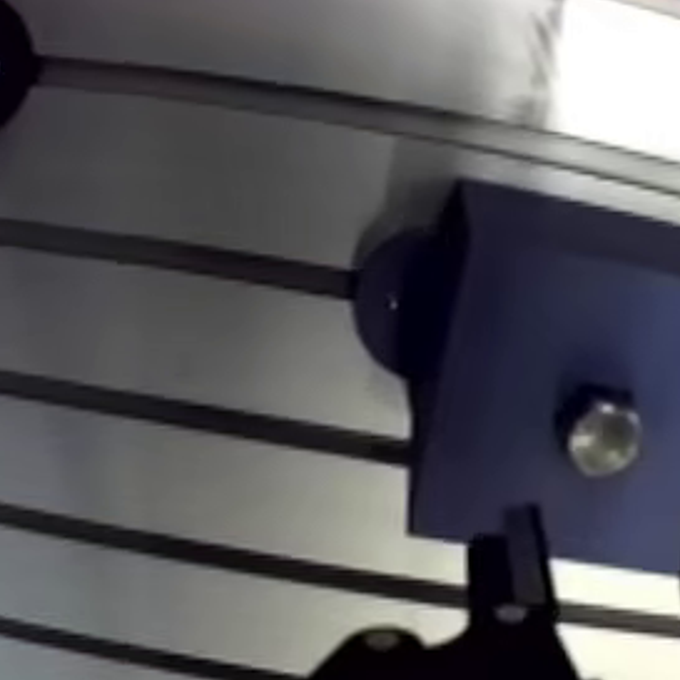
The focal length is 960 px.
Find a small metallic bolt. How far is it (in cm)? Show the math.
Position in the image: (601, 422)
Edges: (601, 394), (601, 476)
Size in pixels = 476 − 394 = 82 px
Actual size ≈ 1.8 cm
Distance from the camera = focal length × actual size ÷ size in pixels = 960 × 1.8 ÷ 82 = 21.1 cm
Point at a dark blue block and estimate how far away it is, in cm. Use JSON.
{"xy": [601, 300], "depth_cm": 20.2}
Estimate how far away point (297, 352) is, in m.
0.281
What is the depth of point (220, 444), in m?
0.293
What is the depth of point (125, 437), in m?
0.292
